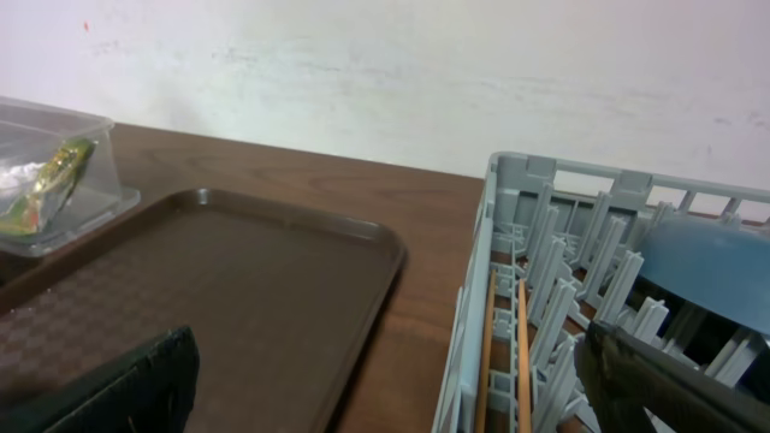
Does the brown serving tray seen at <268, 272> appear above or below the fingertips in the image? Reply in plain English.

In the image, the brown serving tray seen at <268, 272> is above the fingertips.

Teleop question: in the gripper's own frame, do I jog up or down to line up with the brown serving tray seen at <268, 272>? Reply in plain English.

To aim directly at the brown serving tray seen at <268, 272>, the end effector must shift, in its own frame, down.

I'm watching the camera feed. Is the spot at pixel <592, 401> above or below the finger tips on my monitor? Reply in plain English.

In the frame, the spot at pixel <592, 401> is below the finger tips.

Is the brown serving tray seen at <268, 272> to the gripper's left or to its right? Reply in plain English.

Relative to the gripper, the brown serving tray seen at <268, 272> is on the left.

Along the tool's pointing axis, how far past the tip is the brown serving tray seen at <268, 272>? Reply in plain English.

For the fingertips to be even with the brown serving tray seen at <268, 272>, the arm must advance 249 millimetres.

